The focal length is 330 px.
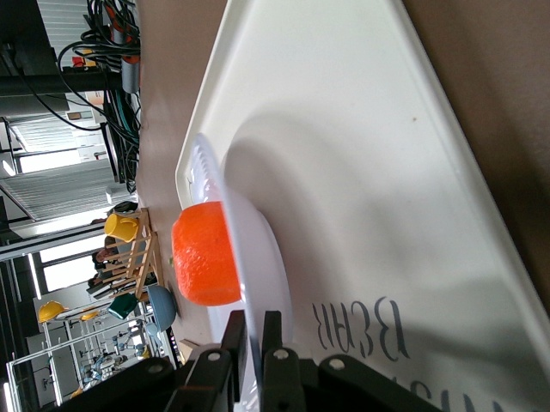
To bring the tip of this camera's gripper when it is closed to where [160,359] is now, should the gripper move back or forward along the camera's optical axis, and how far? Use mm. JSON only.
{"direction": "back", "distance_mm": 50}

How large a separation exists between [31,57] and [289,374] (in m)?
0.901

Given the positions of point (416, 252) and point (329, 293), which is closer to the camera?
point (416, 252)

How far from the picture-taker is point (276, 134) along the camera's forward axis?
203mm

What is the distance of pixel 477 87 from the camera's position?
0.098 m

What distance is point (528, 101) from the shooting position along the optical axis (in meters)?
0.088

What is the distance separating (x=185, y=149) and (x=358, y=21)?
269 millimetres

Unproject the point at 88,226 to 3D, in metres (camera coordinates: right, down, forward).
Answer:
(-0.706, 0.071, 1.235)

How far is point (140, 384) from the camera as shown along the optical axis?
100mm

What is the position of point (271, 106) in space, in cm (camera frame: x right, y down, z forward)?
(-0.4, -6.1, 20.0)

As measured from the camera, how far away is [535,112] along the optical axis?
0.286 ft

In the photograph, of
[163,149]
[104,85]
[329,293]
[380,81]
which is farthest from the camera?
[104,85]

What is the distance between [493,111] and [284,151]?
0.120 meters

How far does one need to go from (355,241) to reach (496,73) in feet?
0.296

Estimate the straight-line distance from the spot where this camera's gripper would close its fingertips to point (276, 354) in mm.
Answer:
48

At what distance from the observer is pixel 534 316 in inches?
3.71

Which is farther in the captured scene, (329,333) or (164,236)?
(164,236)

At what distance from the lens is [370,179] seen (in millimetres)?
142

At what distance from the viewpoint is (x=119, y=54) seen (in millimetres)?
572

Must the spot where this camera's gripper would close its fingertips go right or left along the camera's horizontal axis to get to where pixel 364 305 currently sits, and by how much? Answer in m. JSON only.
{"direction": "right", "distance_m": 0.055}

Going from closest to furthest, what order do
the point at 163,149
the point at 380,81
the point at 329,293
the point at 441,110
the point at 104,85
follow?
the point at 441,110 → the point at 380,81 → the point at 329,293 → the point at 163,149 → the point at 104,85

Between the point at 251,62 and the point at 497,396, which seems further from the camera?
the point at 251,62

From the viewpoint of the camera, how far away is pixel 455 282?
0.382ft

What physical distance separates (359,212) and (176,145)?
1.219 feet

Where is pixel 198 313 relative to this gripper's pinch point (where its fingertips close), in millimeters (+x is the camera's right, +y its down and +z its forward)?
(-140, 143, 469)

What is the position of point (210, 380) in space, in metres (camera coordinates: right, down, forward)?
(-0.020, 0.053, 0.101)

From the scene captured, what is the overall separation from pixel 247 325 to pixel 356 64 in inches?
4.80
